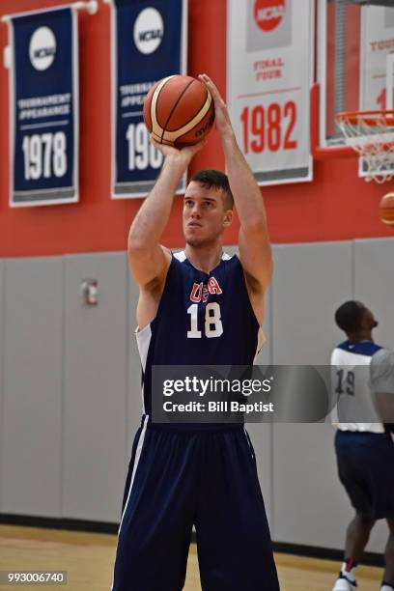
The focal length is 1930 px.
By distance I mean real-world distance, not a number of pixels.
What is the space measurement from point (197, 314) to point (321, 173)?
7.85m

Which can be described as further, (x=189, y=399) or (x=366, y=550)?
(x=366, y=550)

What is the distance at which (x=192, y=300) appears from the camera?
262 inches

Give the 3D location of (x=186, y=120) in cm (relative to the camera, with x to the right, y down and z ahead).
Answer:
(-3, -60, 658)

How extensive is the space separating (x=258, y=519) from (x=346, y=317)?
15.7 ft

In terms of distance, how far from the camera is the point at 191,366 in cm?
660

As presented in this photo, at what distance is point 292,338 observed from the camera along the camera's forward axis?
1393cm

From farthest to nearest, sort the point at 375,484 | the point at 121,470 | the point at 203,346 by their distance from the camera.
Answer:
1. the point at 121,470
2. the point at 375,484
3. the point at 203,346

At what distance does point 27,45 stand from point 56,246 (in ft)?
6.27

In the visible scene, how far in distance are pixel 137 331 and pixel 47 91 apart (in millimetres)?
10887

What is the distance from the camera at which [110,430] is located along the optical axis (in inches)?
618

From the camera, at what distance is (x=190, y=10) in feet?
51.8

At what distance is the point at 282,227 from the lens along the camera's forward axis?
48.1 feet

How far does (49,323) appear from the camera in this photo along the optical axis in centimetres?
1648

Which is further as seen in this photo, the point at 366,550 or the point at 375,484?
the point at 366,550

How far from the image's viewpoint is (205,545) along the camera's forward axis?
21.2ft

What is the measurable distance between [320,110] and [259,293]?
6549mm

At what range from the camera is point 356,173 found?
45.9 ft

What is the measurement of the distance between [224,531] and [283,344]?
7.61m

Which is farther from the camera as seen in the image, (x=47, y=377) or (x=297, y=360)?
(x=47, y=377)

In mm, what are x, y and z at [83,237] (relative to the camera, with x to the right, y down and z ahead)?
(-998, -514, 16953)

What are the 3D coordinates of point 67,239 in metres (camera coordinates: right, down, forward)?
(-1.15, -0.50, 17.13)

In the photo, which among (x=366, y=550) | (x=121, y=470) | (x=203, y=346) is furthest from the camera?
(x=121, y=470)
